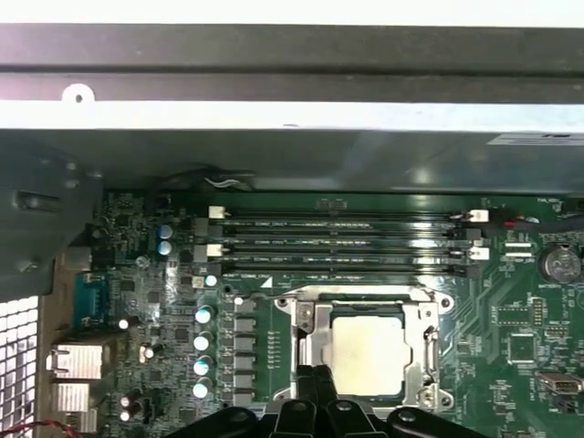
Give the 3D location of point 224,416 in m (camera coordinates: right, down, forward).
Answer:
(-0.019, 0.054, 0.100)

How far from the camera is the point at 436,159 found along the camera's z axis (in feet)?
0.441

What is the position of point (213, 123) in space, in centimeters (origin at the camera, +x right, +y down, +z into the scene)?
(-1.4, -1.7, 6.3)

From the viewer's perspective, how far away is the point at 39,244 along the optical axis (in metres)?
0.140

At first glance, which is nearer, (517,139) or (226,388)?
(517,139)

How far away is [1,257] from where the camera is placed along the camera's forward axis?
0.413ft

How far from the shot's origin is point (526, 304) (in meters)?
0.208

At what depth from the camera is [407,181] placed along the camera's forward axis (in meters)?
0.181

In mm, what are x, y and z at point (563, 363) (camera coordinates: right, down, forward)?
(157, 81, 207)

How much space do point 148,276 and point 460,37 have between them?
0.641 ft

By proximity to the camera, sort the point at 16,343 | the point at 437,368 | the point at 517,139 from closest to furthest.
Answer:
the point at 517,139 < the point at 16,343 < the point at 437,368

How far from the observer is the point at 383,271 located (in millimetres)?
208

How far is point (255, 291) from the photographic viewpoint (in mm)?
208

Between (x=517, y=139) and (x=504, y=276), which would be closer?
(x=517, y=139)

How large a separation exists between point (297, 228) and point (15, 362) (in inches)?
5.83

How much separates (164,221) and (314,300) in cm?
9.8

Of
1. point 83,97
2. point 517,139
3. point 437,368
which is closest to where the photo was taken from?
point 83,97

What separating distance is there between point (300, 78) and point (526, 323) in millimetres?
215

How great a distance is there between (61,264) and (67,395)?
66 millimetres

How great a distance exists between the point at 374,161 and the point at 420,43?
8.1cm

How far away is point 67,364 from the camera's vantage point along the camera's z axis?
17.8 centimetres

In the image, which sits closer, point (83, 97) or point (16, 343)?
point (83, 97)

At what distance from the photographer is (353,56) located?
6.2cm
